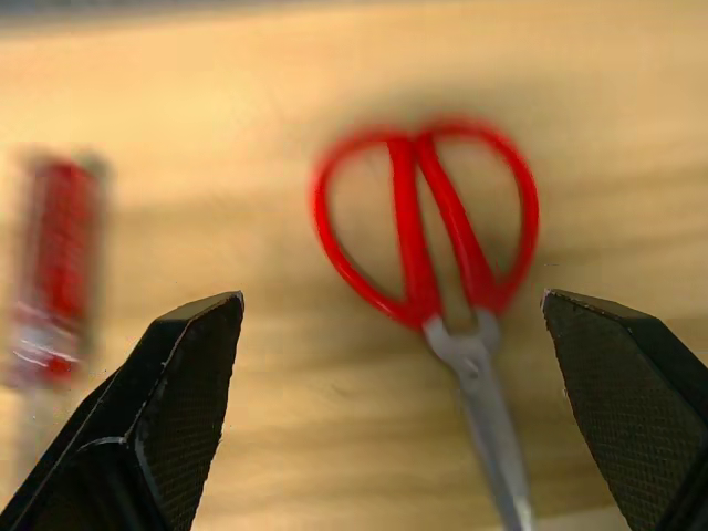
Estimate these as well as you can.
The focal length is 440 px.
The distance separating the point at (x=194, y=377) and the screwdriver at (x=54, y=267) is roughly 124 millimetres.
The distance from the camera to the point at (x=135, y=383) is 63 millimetres.
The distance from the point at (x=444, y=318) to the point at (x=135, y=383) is 118 millimetres.
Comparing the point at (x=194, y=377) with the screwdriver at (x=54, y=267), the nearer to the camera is the point at (x=194, y=377).
